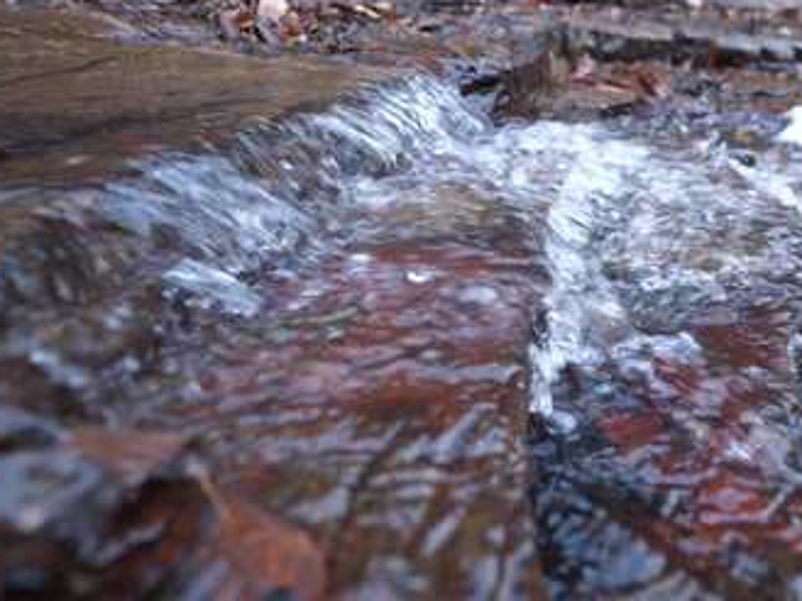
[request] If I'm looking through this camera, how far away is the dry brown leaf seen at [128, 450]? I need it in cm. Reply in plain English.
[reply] Measured from the camera, the dry brown leaf seen at [128, 450] is 49.0 centimeters away.
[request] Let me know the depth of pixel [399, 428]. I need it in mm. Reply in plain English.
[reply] Measured from the camera, pixel [399, 428] is 559 millimeters away.
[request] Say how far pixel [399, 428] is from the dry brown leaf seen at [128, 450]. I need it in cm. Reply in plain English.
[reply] Measured in 3D, the distance from pixel [399, 428] to the dry brown leaf seen at [128, 450] is 15.1 centimeters.
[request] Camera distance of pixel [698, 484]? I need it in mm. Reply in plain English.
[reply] From the lens, pixel [698, 484] is about 587 millimeters away.
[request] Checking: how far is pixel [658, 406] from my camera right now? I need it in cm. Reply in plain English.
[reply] The estimated depth of pixel [658, 406] from the camera is 63.8 centimeters.
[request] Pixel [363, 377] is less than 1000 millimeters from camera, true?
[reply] yes
